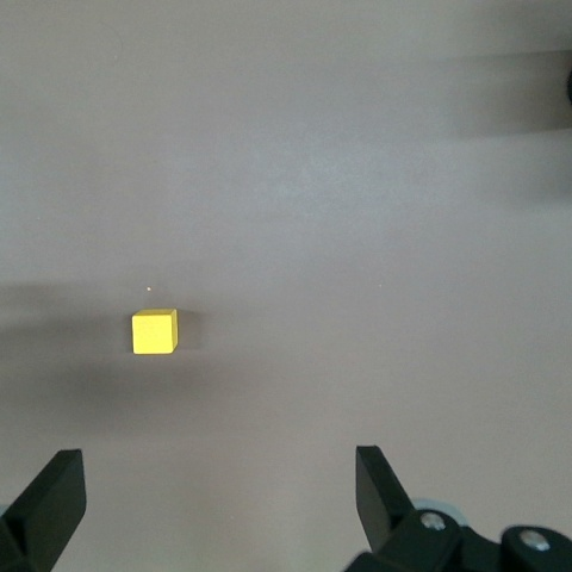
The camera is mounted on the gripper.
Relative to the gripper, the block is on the left.
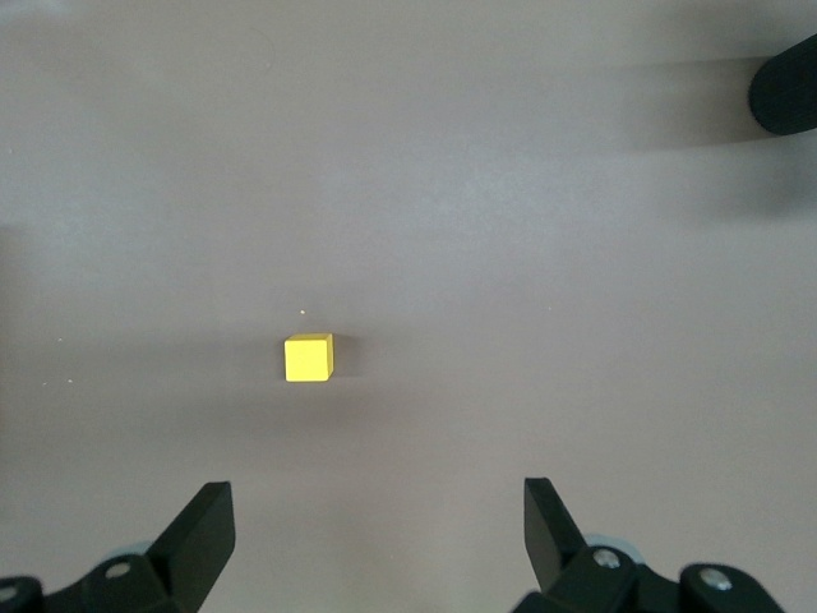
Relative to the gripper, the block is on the left.
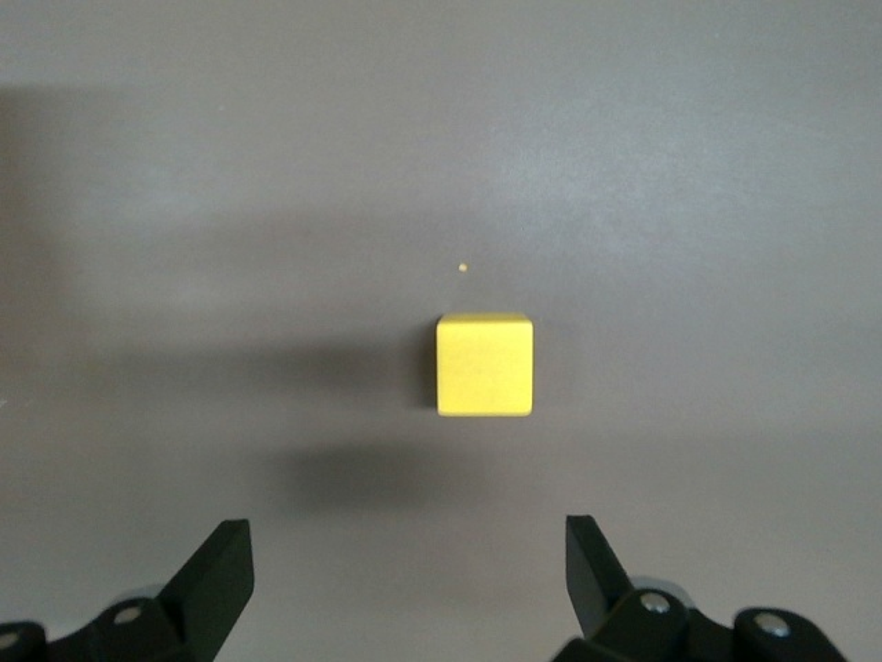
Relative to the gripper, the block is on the right.
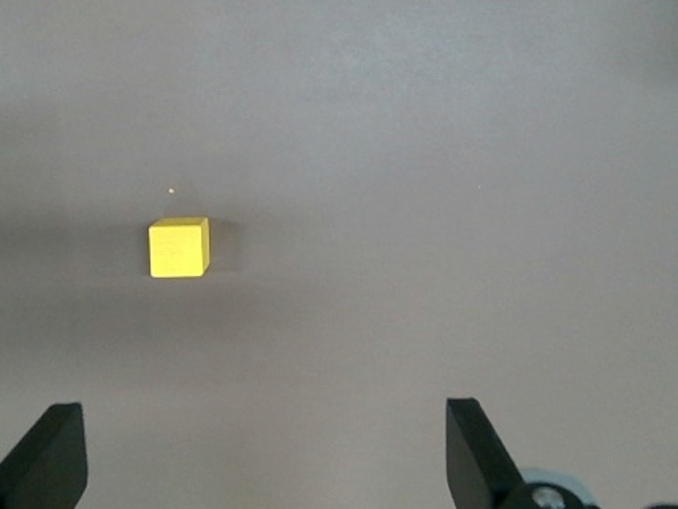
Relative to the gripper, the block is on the left.
